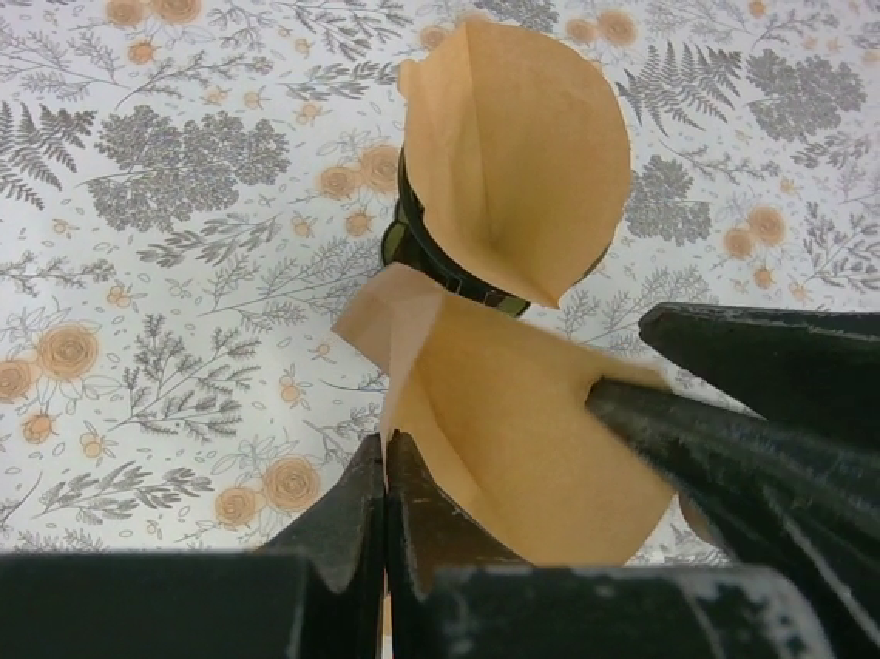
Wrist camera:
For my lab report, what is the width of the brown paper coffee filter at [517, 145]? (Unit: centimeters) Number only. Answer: 9.6
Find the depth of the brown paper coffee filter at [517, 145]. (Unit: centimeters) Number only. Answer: 28.6
